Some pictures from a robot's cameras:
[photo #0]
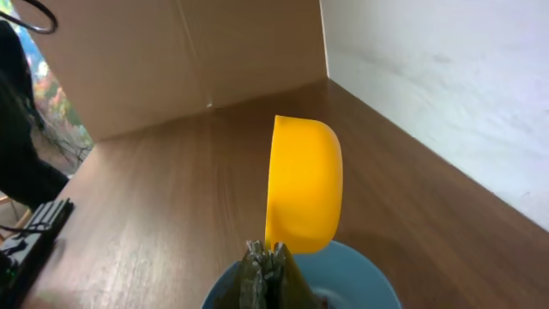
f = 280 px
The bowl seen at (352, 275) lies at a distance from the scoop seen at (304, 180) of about 199 mm.
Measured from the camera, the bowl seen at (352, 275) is 265 mm away.
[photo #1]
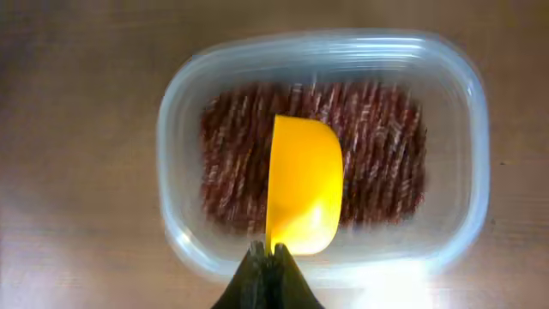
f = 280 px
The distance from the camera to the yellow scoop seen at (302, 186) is 107 mm.
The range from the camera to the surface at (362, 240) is 209 mm.
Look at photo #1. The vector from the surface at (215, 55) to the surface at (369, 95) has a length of 92 mm.
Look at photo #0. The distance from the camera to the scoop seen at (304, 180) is 108 mm.
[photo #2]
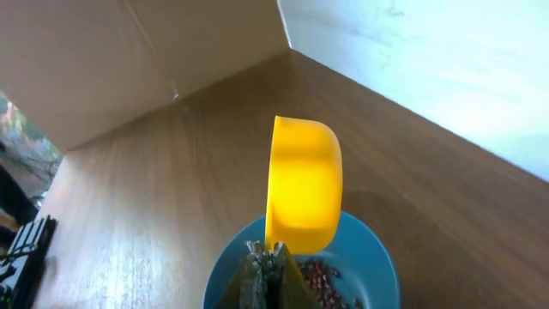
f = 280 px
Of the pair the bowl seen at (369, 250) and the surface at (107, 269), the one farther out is the surface at (107, 269).
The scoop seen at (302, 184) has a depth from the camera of 107 mm.
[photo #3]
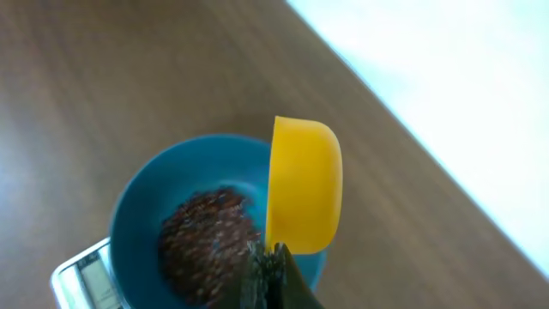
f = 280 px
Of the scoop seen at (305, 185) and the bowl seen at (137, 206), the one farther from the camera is the bowl.
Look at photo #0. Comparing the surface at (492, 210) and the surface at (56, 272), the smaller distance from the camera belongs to the surface at (492, 210).
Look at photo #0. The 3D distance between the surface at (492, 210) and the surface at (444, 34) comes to 274 mm.
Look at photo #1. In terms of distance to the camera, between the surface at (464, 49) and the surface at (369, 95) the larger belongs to the surface at (464, 49).
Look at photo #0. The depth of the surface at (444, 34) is 433 mm.
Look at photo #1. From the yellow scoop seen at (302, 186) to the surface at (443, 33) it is 180 mm.
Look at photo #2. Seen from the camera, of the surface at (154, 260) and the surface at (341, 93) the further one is the surface at (341, 93).
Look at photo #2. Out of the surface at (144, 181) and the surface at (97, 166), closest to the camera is the surface at (144, 181).
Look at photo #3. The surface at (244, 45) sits 470 mm from the camera.
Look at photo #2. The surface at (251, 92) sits 793 mm from the camera.
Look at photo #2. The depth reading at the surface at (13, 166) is 2046 mm.
